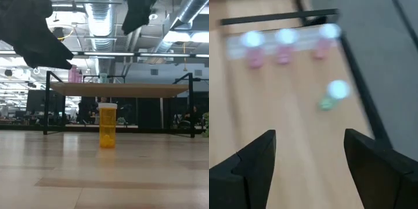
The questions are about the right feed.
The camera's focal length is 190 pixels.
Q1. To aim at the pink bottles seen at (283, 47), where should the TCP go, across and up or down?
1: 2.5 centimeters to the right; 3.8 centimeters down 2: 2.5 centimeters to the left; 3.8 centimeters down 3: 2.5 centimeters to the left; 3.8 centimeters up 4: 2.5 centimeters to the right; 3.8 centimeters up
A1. 3

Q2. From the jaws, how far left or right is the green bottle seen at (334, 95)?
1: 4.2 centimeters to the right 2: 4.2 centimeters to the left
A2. 1

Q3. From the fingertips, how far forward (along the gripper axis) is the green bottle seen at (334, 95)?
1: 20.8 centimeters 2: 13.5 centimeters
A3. 2

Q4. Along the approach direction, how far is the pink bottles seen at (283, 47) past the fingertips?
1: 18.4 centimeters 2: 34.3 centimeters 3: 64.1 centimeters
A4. 1

